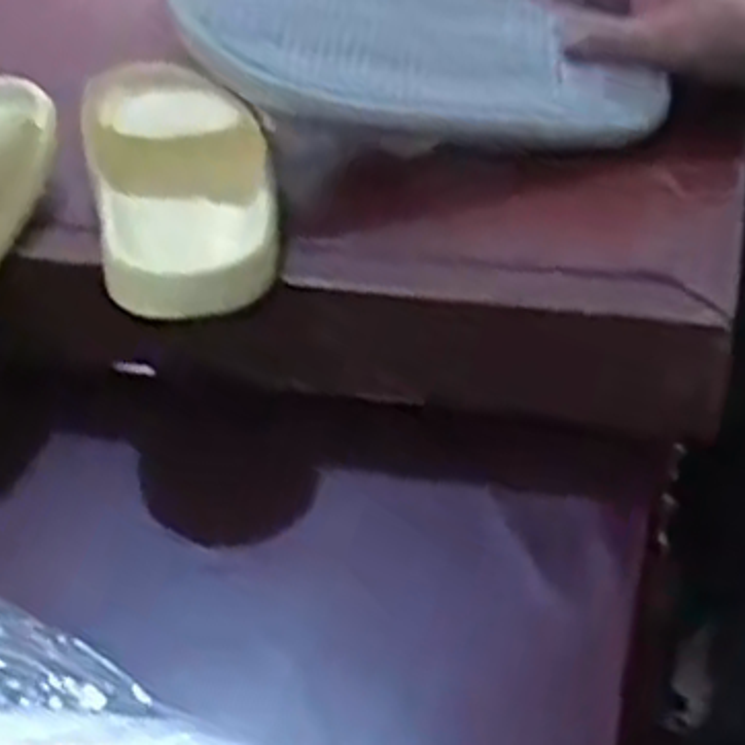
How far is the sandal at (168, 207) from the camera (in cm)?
70.0
